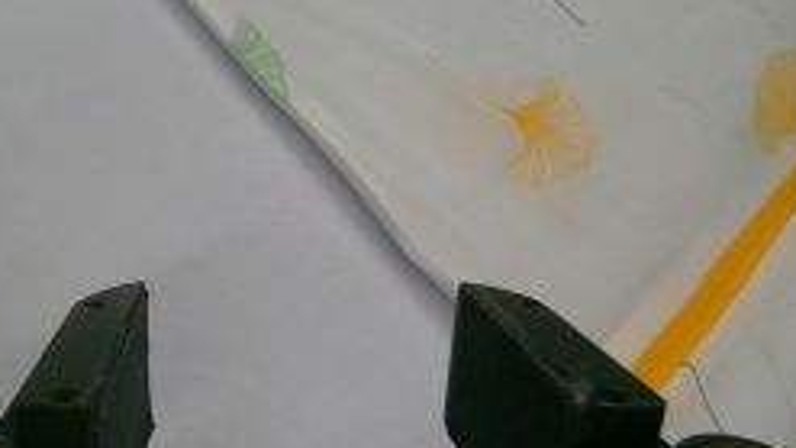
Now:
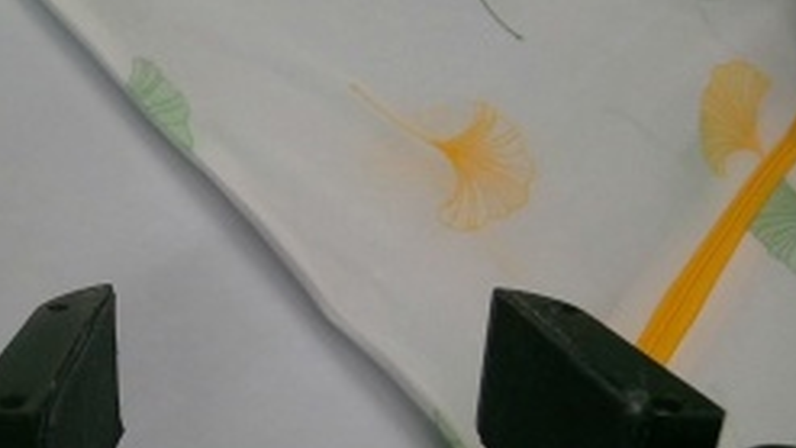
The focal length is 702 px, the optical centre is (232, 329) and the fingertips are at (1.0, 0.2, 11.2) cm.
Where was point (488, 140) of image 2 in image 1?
[552, 110]
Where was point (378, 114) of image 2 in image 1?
[453, 81]
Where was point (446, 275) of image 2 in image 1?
[515, 226]
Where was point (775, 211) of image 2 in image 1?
out of view
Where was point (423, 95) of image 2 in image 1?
[494, 67]
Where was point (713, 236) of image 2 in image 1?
[763, 212]
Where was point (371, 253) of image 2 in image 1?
[446, 201]
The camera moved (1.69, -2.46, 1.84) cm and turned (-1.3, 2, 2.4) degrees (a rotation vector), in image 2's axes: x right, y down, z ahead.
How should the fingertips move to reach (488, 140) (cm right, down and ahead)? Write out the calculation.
Match in image 1: (552, 110)
Lens distortion: small
Without the rotation = (552, 110) rotated by (1.3, -2, -2.4) degrees = (515, 83)
Disparity in y = 83 - 140 = -57 px
Pixels from centre = 83 - 329 = -246 px
Depth = (focal length * move down - pixels from centre * move ahead) / disparity = (702 * (-2.46) - (-246) * 1.84) / (-57) = (-1726.92 - (-452.64)) / (-57) = -1274.28 / (-57) = 22.4 cm
Right of the camera = (x - centre x) * depth / focal length = (488 - 232) * 22.4 / 702 = 8.2 cm
Down from the camera = (y - centre y) * depth / focal length = (140 - 329) * 22.4 / 702 = -6.0 cm
From the fingertips = (right, down, depth) - fingertips = (8.2, -6.0, 22.4) - (1.0, 0.2, 11.2) = (7.2, -6.2, 11.2) cm
Would closing now pinch that exact spot? no
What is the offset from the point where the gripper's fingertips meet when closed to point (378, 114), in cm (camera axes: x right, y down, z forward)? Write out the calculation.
Match in image 1: (453, 81)
Lens distortion: small
Without the rotation = (453, 81) rotated by (1.3, -2, -2.4) degrees = (417, 57)
Disparity in y = 57 - 114 = -57 px
Pixels from centre = 57 - 329 = -272 px
Depth = (focal length * move down - pixels from centre * move ahead) / disparity = (702 * (-2.46) - (-272) * 1.84) / (-57) = (-1726.92 - (-500.48)) / (-57) = -1226.44 / (-57) = 21.5 cm
Right of the camera = (x - centre x) * depth / focal length = (378 - 232) * 21.5 / 702 = 4.5 cm
Down from the camera = (y - centre y) * depth / focal length = (114 - 329) * 21.5 / 702 = -6.6 cm
From the fingertips = (right, down, depth) - fingertips = (4.5, -6.6, 21.5) - (1.0, 0.2, 11.2) = (3.5, -6.8, 10.3) cm
Would closing now pinch that exact spot? no
